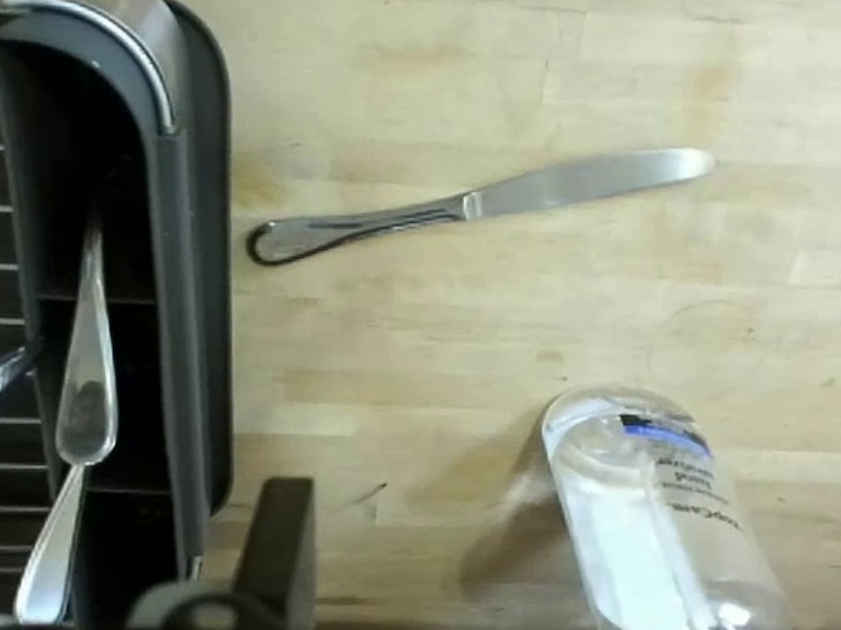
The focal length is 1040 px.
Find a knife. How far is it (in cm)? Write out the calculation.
Pixel: (596, 177)
Edge pixels: (248, 248), (708, 154)
Span in the image = sqrt((708 - 248)**2 + (248 - 154)**2) = 470 px
Actual span ~ 24.8 cm
Distance from the camera = focal length * actual span / span in the image = 1040 * 24.8 / 470 = 54.9 cm
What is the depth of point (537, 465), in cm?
65.6
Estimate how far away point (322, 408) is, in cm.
62.6
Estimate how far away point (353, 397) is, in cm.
62.3
